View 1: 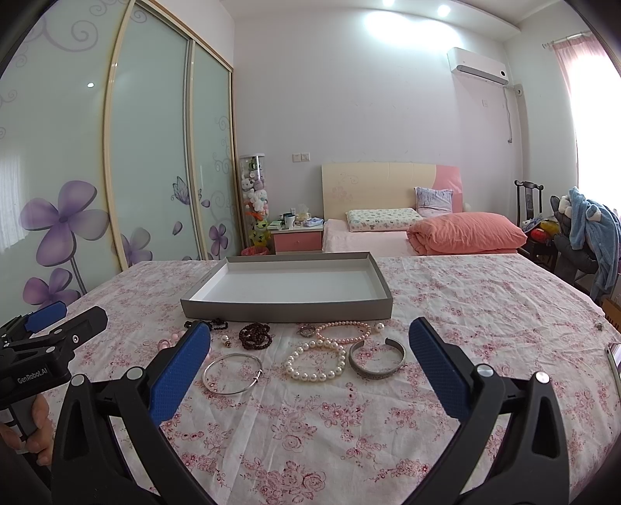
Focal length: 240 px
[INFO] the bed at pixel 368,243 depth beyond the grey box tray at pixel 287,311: 1.30 m
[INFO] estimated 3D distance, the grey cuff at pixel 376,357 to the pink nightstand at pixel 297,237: 1.91 m
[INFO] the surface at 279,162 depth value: 2.29 m
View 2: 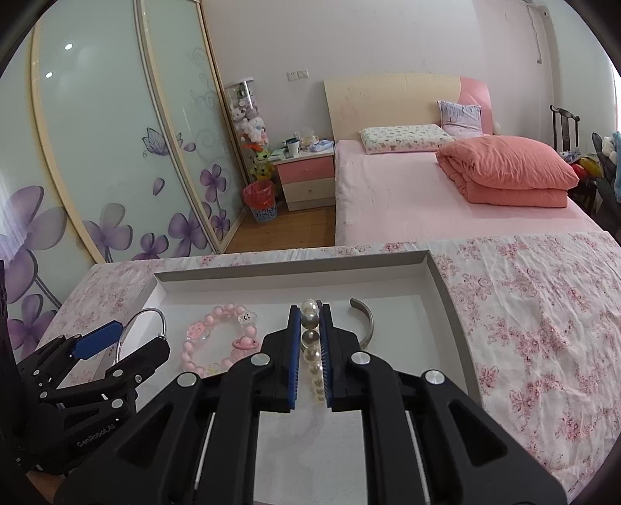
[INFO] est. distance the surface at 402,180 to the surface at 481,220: 0.47 m
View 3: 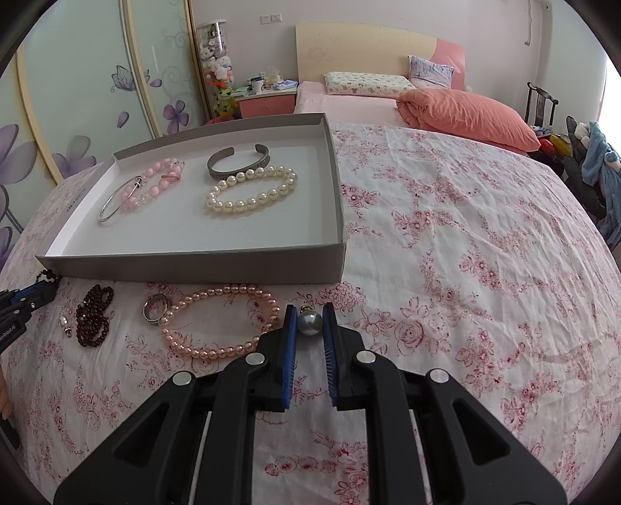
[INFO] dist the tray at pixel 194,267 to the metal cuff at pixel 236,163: 0.15 m
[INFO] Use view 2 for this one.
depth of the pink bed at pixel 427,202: 0.91 m
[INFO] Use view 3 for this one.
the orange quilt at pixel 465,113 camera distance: 0.74 m
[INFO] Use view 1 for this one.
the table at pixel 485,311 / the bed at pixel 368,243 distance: 1.34 m
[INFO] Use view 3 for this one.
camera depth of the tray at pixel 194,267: 0.13 m
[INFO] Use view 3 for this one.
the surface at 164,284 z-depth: 0.14 m
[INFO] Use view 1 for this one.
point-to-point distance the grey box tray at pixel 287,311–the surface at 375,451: 0.22 m
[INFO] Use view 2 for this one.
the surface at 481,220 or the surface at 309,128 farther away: the surface at 309,128
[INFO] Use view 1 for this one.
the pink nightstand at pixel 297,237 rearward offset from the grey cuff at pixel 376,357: 1.88 m
